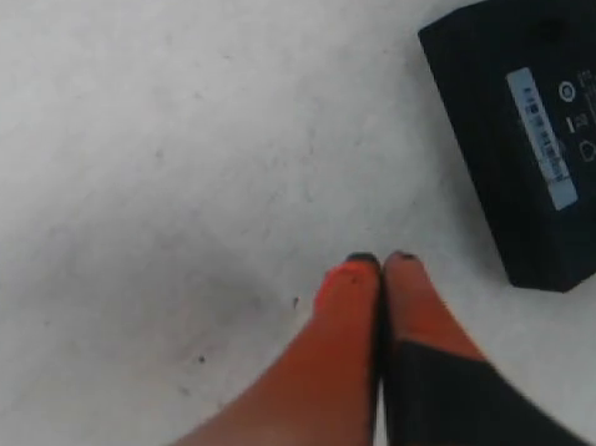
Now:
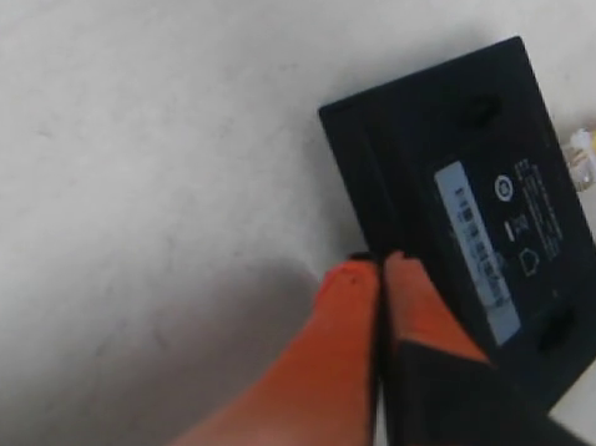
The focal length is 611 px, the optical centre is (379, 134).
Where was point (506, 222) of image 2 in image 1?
[568, 118]
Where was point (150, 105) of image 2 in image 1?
[292, 35]
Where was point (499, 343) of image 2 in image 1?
[557, 208]
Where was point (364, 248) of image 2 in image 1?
[454, 141]
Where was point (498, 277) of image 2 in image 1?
[559, 158]
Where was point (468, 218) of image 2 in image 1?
[534, 111]
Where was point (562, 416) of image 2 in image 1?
out of view
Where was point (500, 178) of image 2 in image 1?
[564, 83]
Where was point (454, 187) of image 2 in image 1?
[523, 86]
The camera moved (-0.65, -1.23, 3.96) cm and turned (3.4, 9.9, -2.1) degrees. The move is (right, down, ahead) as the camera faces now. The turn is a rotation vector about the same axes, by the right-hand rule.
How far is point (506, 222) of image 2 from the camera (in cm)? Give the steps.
In image 1: (568, 118)
Lens distortion: small
Corrected for the turn = (568, 118) rotated by (-3.4, -9.9, 2.1) degrees = (457, 159)
Shift in y = 159 − 222 = -63 px
Pixels from centre = 159 − 134 = 25 px
Depth = (focal length × move down − pixels from centre × move ahead) / shift = (611 × (-1.23) − 25 × 3.96) / (-63) = (-751.53 − 99) / (-63) = -850.53 / (-63) = 13.5 cm
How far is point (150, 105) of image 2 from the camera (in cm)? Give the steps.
In image 1: (292, 35)
Lens distortion: small
Corrected for the turn = (292, 35) rotated by (-3.4, -9.9, 2.1) degrees = (185, 64)
Shift in y = 64 − 105 = -41 px
Pixels from centre = 64 − 134 = -70 px
Depth = (focal length × move down − pixels from centre × move ahead) / shift = (611 × (-1.23) − (-70) × 3.96) / (-41) = (-751.53 − (-277.2)) / (-41) = -474.33 / (-41) = 11.6 cm
